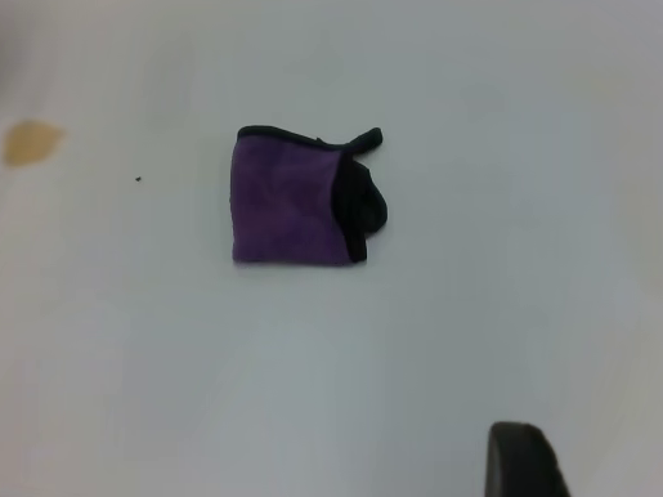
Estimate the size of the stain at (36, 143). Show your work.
Physical size ≈ 4.1 cm
Endpoints: (4, 143), (58, 143)
Size in pixels = 58 - 4 = 54 px
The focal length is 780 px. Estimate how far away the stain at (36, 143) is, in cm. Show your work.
Distance = focal length · physical size / size in pixels = 780 · 4.1 / 54 = 59.2 cm
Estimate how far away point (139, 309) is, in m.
0.534
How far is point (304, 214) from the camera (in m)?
0.562
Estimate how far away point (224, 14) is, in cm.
69.2
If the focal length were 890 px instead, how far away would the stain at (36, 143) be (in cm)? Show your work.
Distance = focal length · physical size / size in pixels = 890 · 4.1 / 54 = 67.6 cm
